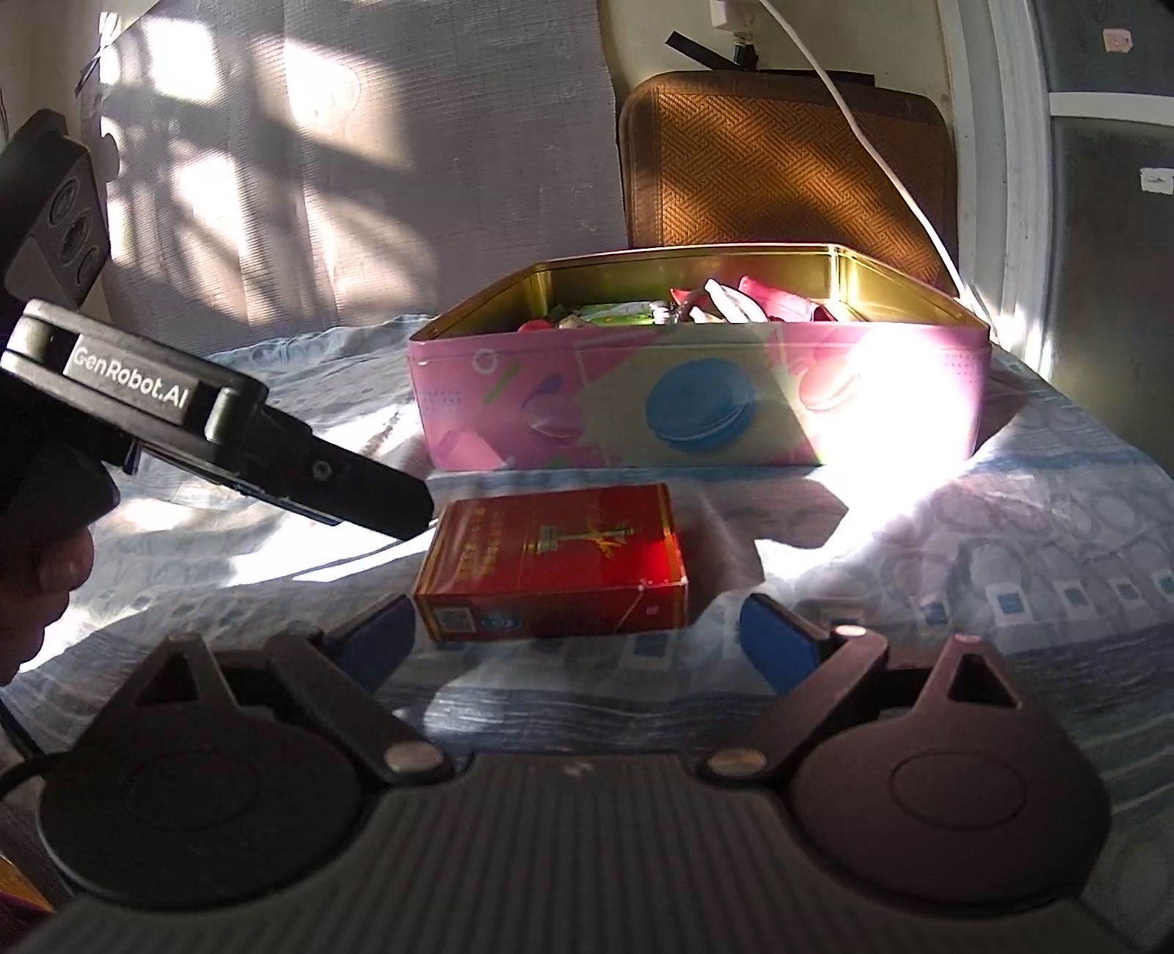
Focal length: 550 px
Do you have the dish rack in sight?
No
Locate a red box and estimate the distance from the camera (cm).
column 551, row 577, 17.2 cm
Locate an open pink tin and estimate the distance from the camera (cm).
column 698, row 412, 24.5 cm
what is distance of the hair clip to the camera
Can't see any hair clip
